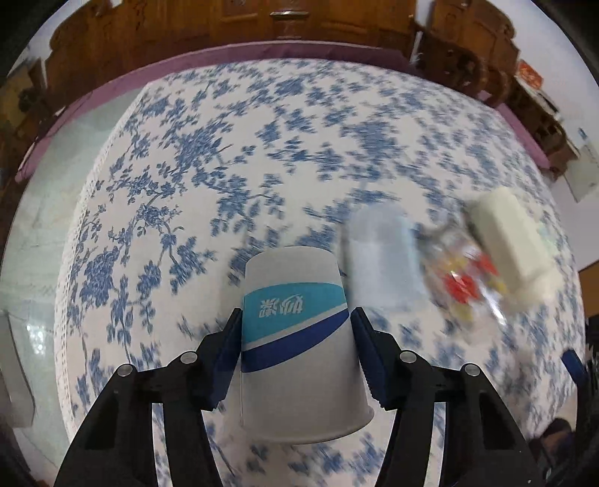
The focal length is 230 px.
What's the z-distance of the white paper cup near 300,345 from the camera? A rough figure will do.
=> 4in
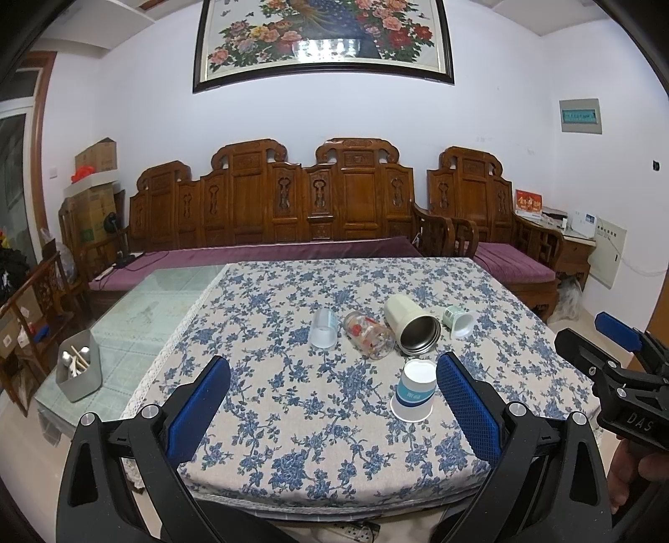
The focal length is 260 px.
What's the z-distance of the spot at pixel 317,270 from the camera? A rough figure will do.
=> 34in
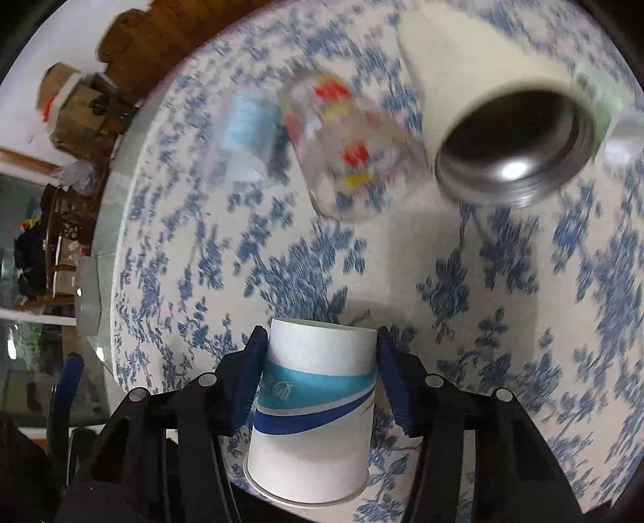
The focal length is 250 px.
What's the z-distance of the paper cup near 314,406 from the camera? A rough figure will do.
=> 3in
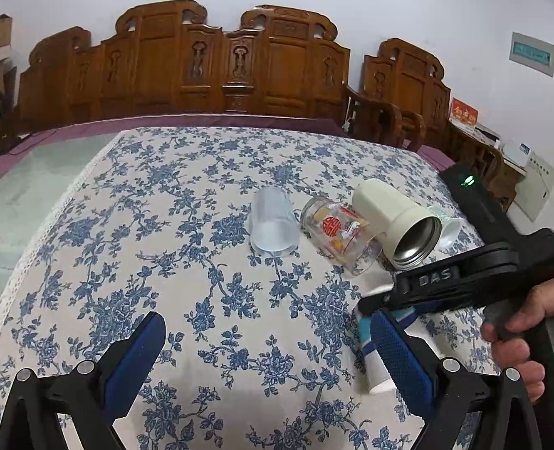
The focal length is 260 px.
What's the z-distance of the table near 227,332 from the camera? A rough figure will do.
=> 9in
